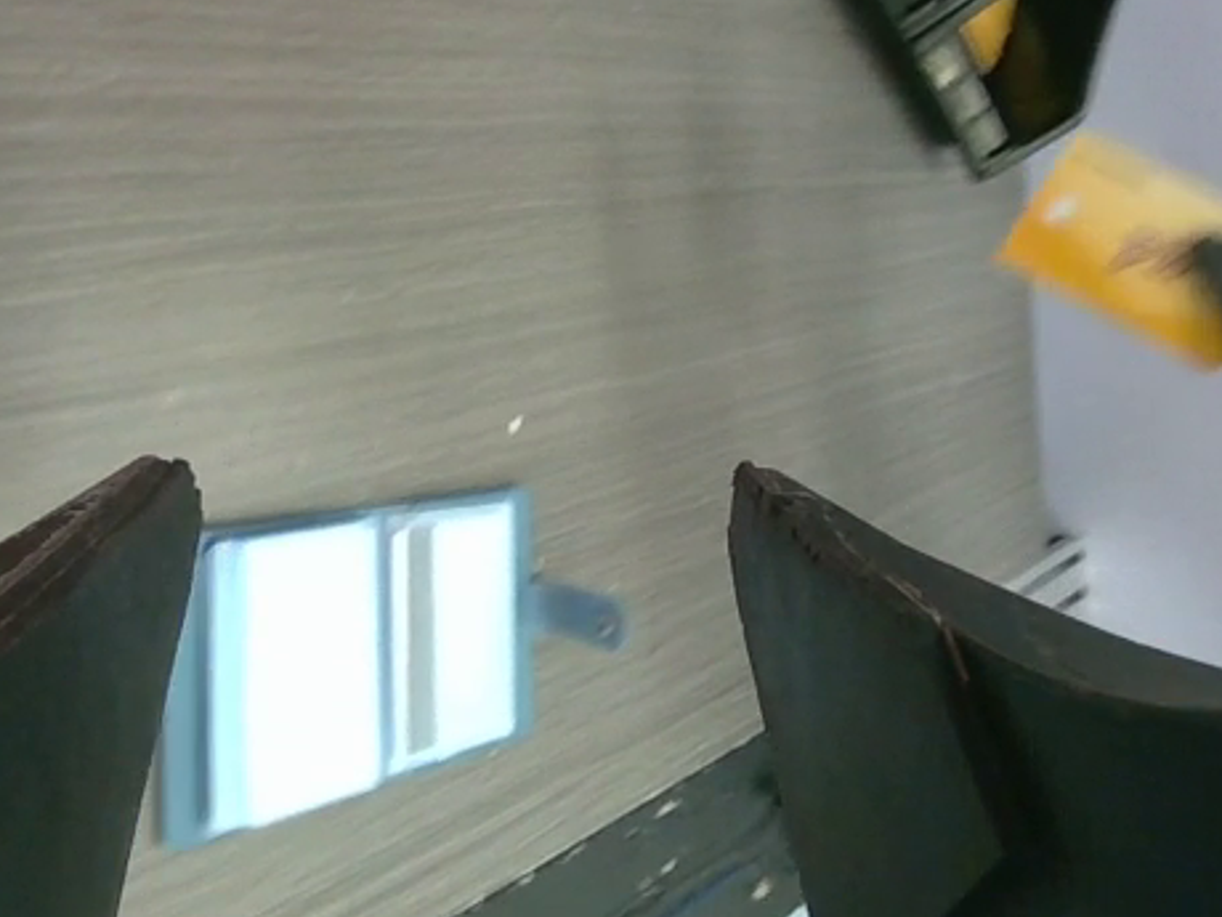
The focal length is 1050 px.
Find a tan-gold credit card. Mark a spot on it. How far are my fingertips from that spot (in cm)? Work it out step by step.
Where the fingertips would meet: pixel (460, 474), depth ≈ 14.9 cm
Tan-gold credit card: pixel (1103, 235), depth ≈ 37.1 cm
Forward = object depth - fingertip depth = 37.1 - 14.9 = 22.2 cm
Right of the fingertips ≈ 22.6 cm
Down from the fingertips ≈ -5.8 cm
Straight-line distance = sqrt(forward^2 + right^2 + down^2) = sqrt(22.2^2 + 22.6^2 + (-5.8)^2) = 32.2 cm
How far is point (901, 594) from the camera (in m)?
0.090
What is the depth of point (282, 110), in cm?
36.6
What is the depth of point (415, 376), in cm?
40.2
